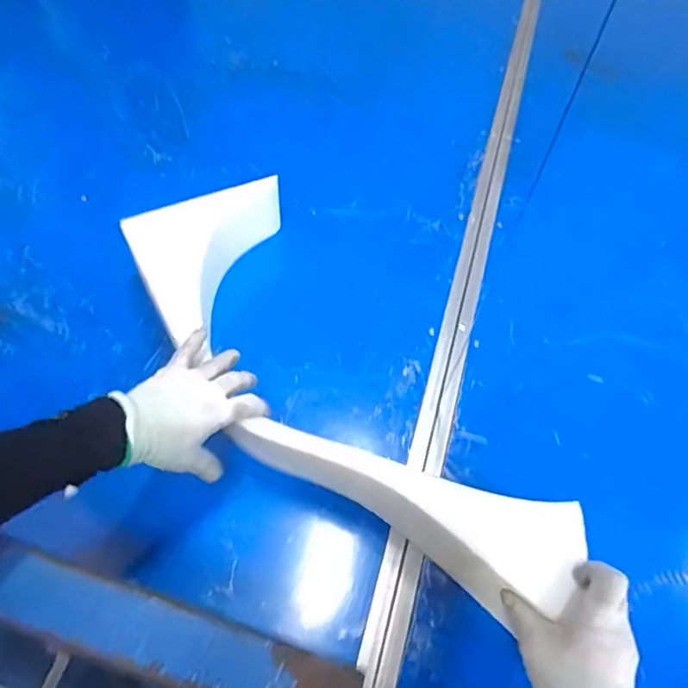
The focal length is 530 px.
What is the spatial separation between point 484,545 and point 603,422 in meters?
0.308

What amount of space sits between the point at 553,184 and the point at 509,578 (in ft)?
2.564

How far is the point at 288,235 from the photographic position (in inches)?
34.25

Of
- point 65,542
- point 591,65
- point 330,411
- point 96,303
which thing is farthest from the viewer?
point 591,65

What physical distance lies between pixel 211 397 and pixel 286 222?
43.7 cm

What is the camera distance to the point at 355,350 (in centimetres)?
75.2

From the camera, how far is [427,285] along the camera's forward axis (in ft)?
2.719

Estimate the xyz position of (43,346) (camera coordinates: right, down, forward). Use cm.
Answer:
(-40.7, 0.3, 72.1)

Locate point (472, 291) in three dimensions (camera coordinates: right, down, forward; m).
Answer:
(0.198, -0.080, 0.817)

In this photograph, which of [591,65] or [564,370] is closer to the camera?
[564,370]

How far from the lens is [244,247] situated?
813 mm

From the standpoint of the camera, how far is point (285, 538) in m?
0.585

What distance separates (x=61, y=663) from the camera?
0.393 meters

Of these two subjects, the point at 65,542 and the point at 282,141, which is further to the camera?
the point at 282,141

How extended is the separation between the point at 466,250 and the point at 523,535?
1.617 feet

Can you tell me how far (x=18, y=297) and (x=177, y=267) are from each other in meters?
0.276

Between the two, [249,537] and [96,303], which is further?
[96,303]

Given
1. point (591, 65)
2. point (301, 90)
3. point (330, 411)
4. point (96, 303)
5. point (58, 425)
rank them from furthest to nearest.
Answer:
point (591, 65) → point (301, 90) → point (96, 303) → point (330, 411) → point (58, 425)

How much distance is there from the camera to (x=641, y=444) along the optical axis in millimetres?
691

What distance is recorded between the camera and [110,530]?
1.837ft

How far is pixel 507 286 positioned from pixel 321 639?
1.838 ft

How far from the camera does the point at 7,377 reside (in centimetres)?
69.0

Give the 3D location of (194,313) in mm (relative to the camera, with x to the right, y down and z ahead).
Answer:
(-181, -37, 642)
